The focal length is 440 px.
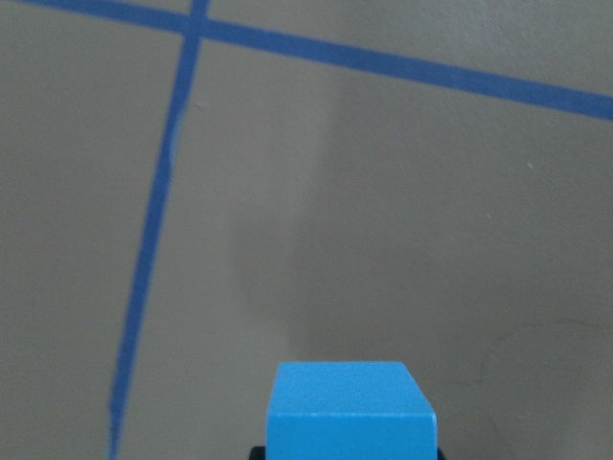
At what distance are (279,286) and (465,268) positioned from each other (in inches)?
3.58

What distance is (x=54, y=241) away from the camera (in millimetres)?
246

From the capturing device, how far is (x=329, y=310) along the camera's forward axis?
22.0 centimetres

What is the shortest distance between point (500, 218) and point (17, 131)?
0.858 ft

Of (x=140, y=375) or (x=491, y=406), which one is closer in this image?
(x=491, y=406)

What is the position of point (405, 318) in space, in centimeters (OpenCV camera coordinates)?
(4.8, 4.4, 21.4)

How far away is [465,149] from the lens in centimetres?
20.8

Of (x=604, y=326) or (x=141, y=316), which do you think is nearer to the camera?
(x=604, y=326)

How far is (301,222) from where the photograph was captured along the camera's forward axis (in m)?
0.222

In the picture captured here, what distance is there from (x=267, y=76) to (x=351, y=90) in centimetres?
4.3

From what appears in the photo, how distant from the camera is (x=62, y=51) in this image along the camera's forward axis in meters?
0.242

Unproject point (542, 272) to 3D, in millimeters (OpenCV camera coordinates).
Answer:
(108, 20, 203)

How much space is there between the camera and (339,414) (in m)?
0.117

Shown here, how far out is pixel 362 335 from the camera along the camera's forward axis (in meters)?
0.217

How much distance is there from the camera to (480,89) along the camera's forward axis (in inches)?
8.13

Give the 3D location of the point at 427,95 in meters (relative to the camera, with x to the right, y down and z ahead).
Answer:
(0.058, -0.063, 0.211)

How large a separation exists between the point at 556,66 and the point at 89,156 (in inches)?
9.39

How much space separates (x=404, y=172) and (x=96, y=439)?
8.66 inches

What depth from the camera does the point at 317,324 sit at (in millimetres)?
221

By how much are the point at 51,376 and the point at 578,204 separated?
0.287m
